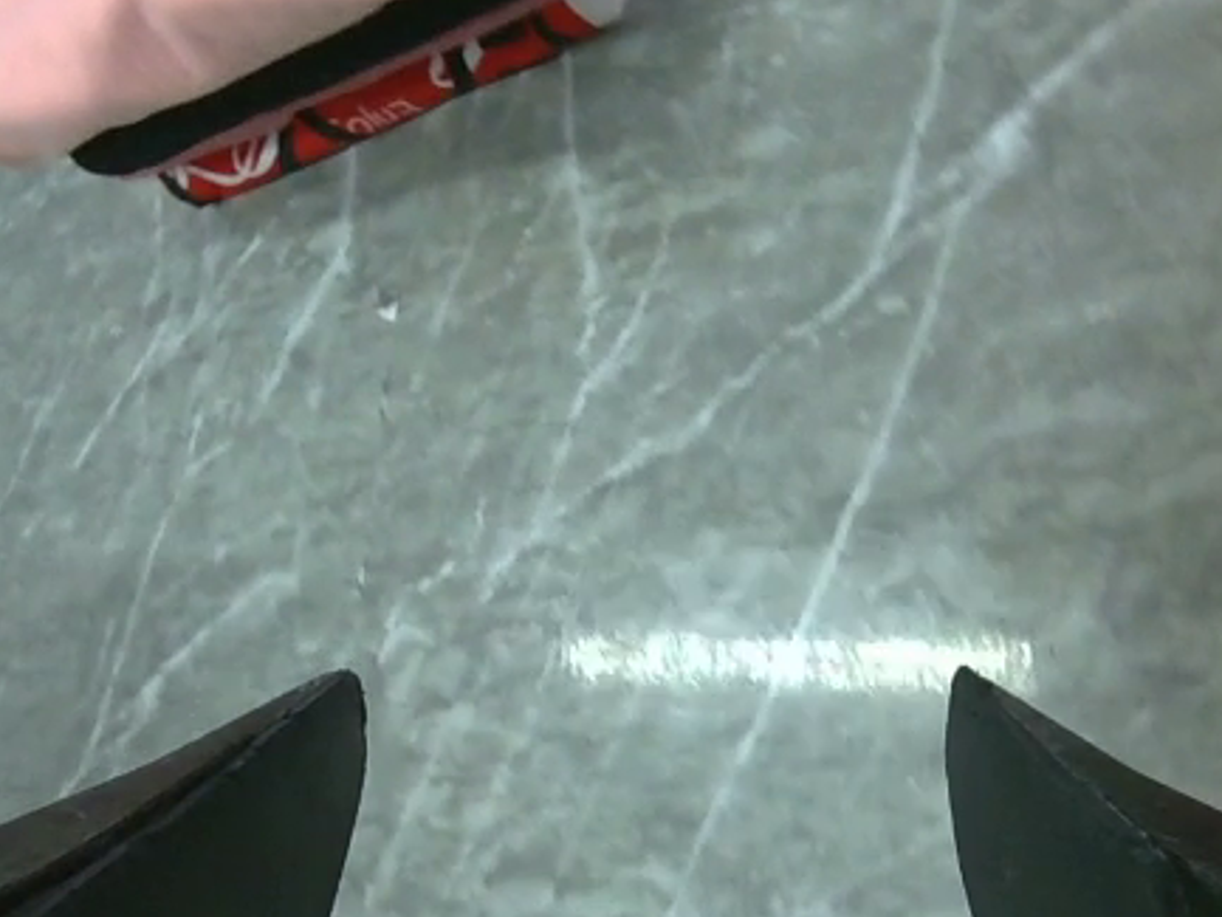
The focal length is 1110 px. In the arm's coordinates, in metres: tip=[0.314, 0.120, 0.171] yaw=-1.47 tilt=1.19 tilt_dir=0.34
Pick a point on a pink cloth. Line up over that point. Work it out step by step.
Pink cloth: at (105, 9)
Spot straight below the gripper: (990, 772)
Gap right in the picture ~ -0.232 m
Gap up in the picture ~ 0.239 m
Picture right, in the arm's axes = (cos(yaw), sin(yaw)) = (cos(-1.47), sin(-1.47)) = (0.101, -0.995)
Picture up, in the arm's axes = (-sin(yaw), cos(yaw)) = (0.995, 0.101)
Move = gap right * picture right + gap up * picture up = -0.232 * (0.101, -0.995) + 0.239 * (0.995, 0.101) = (0.214, 0.255) m
Target = tip + move = (0.314, 0.120) + (0.214, 0.255) = (0.528, 0.375) m
Length of the move = sqrt(0.214**2 + 0.255**2) = 0.333 m
Lined up already (within 0.02 m)? 0.333 >= 0.02, so no
